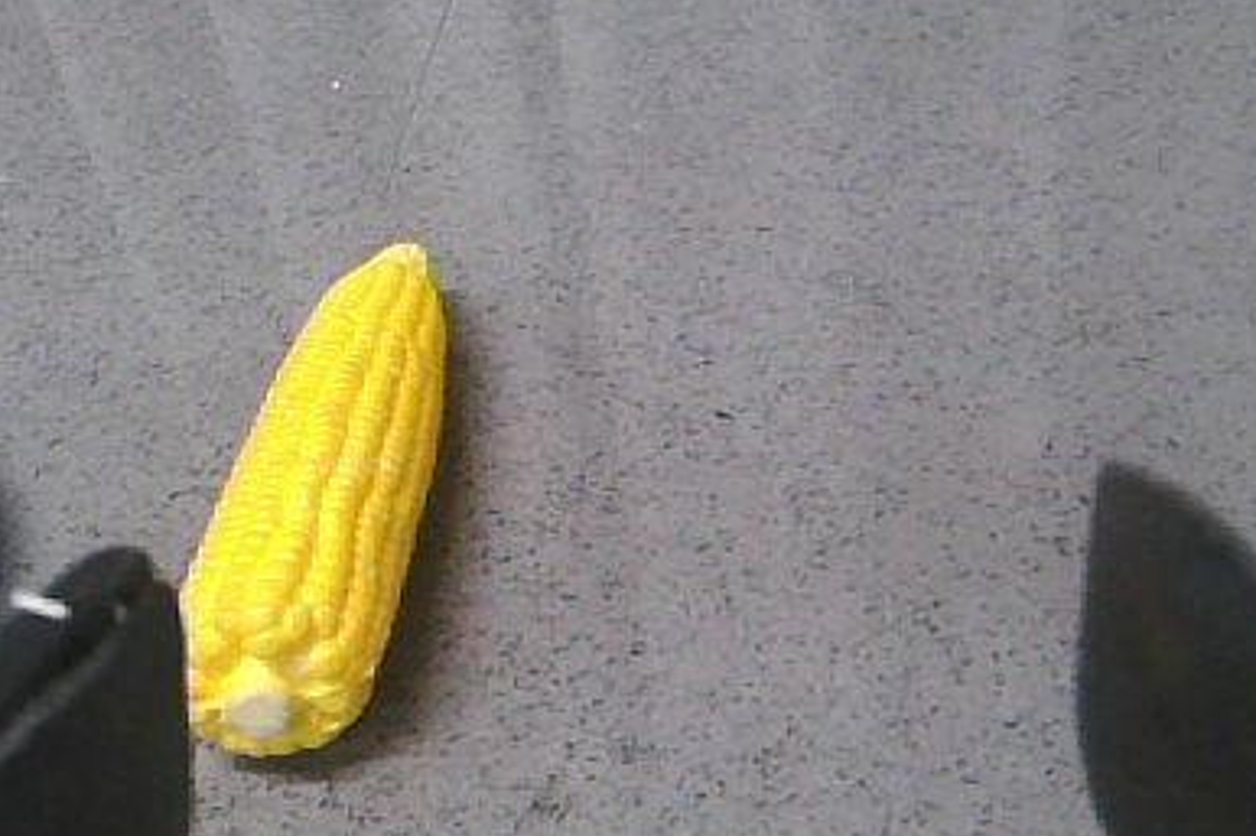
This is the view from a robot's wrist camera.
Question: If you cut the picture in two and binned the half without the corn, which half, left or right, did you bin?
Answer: Right.

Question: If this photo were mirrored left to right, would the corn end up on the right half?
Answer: Yes.

